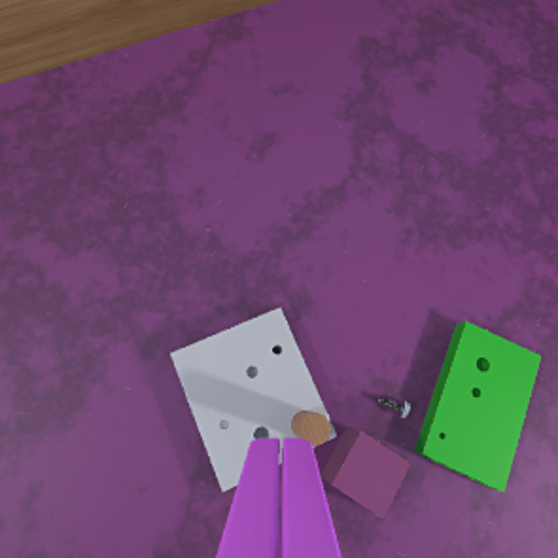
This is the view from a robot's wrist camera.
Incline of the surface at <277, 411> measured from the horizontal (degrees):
0
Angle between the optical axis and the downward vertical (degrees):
15
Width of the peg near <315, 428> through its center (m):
0.019
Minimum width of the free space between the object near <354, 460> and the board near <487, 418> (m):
0.017
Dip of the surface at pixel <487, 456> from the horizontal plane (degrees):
0
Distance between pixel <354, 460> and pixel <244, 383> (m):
0.089
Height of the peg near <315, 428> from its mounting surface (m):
0.043
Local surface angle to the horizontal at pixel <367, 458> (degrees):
0
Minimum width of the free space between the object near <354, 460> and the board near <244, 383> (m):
0.006
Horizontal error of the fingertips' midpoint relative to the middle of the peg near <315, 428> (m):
0.038
